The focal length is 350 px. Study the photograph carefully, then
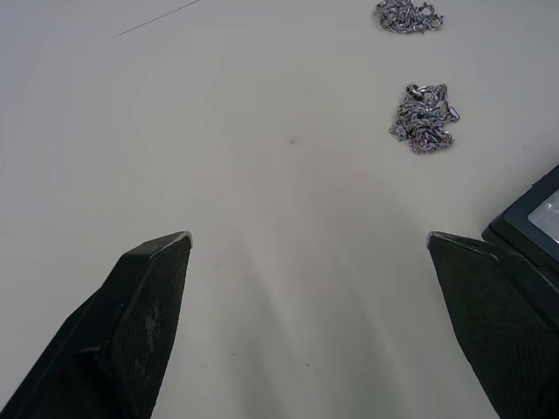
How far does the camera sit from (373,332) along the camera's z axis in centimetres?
13.1

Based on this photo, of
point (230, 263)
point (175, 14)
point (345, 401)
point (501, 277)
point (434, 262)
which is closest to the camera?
point (501, 277)

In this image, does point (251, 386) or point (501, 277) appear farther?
point (251, 386)

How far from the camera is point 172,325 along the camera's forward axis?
0.083 m

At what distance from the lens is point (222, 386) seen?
0.428 ft

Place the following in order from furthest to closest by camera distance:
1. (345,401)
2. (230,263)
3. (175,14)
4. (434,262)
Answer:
(175,14)
(230,263)
(345,401)
(434,262)

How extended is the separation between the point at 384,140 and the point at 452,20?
98mm

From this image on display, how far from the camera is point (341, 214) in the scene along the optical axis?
156 mm

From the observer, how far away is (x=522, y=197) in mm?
135

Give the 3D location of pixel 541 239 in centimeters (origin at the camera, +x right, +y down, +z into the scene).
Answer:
(9.6, 1.2, 12.6)

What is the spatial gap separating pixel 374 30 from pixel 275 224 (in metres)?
0.139

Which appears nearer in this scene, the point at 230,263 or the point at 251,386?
the point at 251,386

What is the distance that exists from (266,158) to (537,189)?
0.384 feet

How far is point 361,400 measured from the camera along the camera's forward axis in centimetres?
12.2

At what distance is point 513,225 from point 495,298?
0.241 feet

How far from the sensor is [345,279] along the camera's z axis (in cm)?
14.2

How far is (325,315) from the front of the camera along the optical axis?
137 millimetres

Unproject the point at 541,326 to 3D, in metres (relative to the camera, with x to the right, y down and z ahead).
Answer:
(0.045, 0.021, 0.059)

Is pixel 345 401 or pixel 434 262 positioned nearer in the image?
pixel 434 262

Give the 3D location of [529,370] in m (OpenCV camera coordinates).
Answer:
(0.045, 0.029, 0.061)

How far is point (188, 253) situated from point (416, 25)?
18.9 centimetres

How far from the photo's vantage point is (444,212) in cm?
15.0
